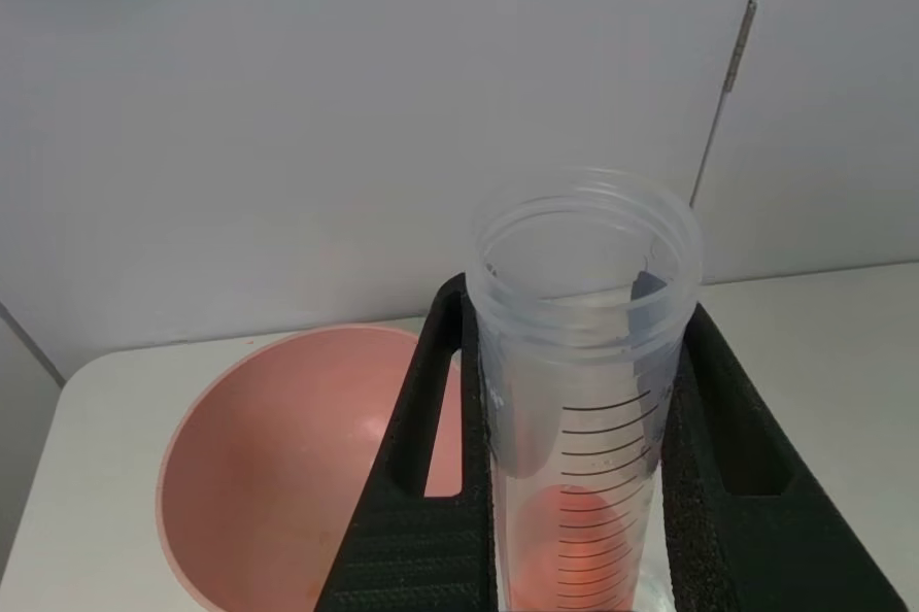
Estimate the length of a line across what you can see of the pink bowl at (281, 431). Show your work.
Physical size ≈ 13.6 cm
Edges: (213, 611), (316, 330)
Apparent size = √((316 − 213)² + (611 − 330)²) = 299 px
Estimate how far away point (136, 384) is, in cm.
40.3
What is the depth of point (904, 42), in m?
0.344
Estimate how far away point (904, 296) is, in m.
0.465
